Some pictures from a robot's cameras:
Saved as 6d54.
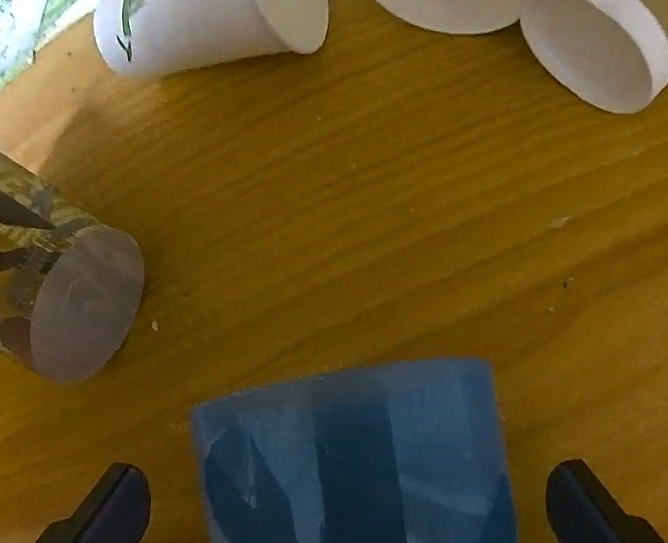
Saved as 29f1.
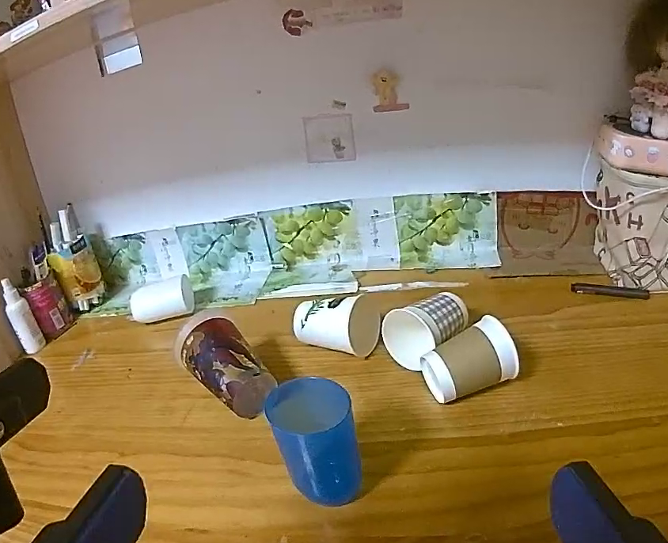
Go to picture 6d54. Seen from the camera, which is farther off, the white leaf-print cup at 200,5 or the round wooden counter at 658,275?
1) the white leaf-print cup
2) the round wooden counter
1
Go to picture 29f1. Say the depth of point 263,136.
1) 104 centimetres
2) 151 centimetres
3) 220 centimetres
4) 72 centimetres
4
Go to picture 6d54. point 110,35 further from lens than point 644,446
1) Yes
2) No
1
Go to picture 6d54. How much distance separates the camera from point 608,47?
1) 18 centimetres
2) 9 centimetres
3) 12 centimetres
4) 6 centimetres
3
